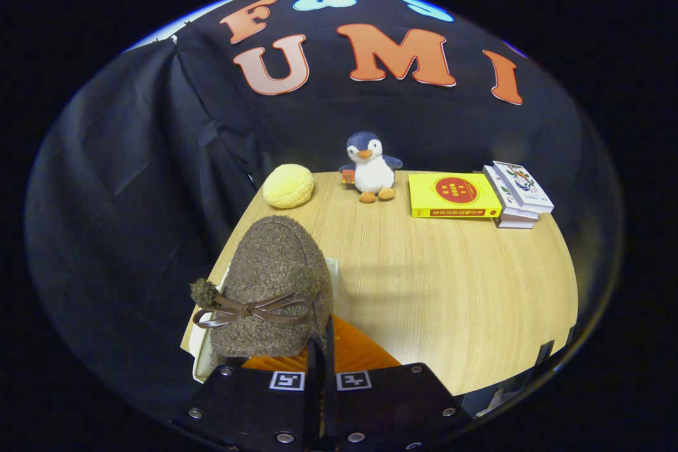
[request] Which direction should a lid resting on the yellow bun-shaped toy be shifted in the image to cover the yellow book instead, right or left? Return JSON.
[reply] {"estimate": "right"}
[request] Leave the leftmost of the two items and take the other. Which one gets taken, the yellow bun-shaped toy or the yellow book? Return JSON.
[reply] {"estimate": "the yellow book"}
